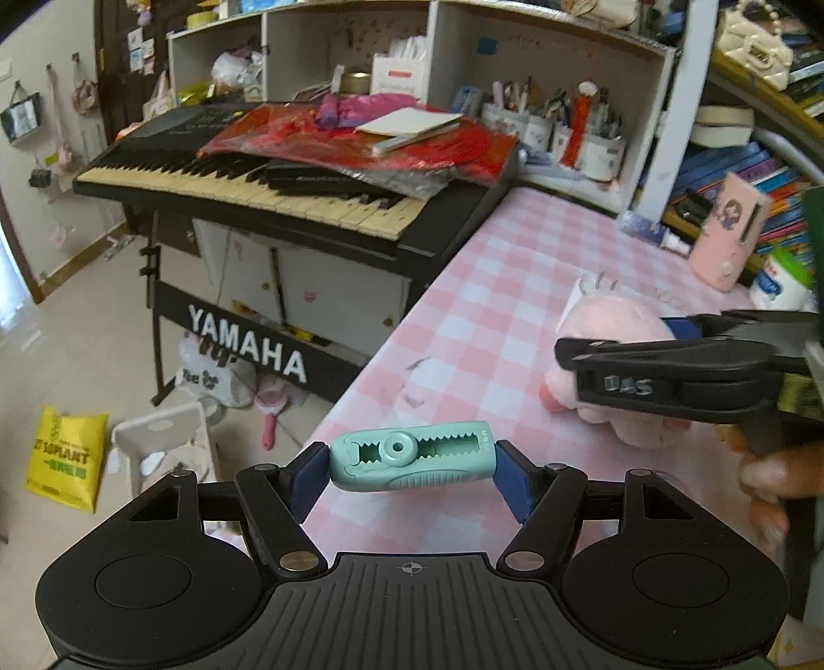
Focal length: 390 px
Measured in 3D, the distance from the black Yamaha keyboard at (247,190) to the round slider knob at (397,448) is 46 cm.
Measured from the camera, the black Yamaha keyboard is 45 cm away.
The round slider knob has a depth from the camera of 14 cm.
